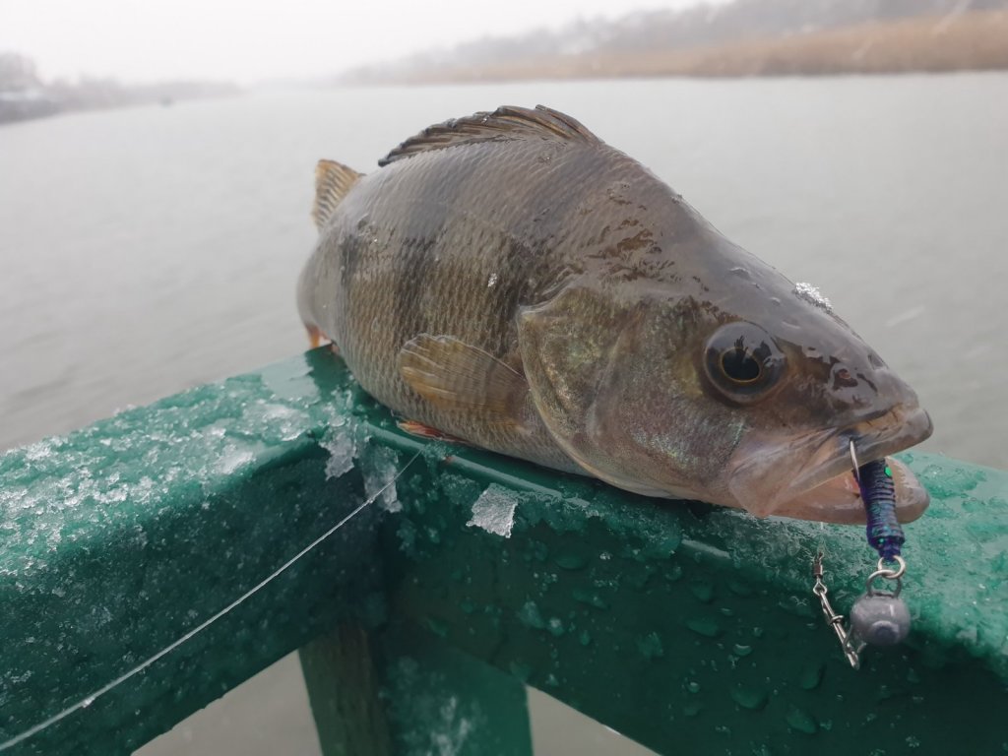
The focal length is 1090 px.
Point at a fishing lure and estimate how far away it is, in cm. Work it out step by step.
Pixel: (891, 567)
Opposite edges: (858, 667), (881, 460)
Span in the image = √((881 - 858)² + (667 - 460)²) = 208 px
Actual span ≈ 4.0 cm
Depth = focal length × actual span / span in the image = 1090 × 4.0 / 208 = 21.0 cm
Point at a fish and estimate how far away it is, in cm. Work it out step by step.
Pixel: (595, 323)
Opposite edges: (318, 202), (927, 499)
Span in the image = √((927 - 318)² + (499 - 202)²) = 678 px
Actual span ≈ 16.2 cm
Depth = focal length × actual span / span in the image = 1090 × 16.2 / 678 = 26.0 cm
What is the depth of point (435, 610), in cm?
30.8
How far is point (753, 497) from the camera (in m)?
0.224
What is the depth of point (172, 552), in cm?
27.0
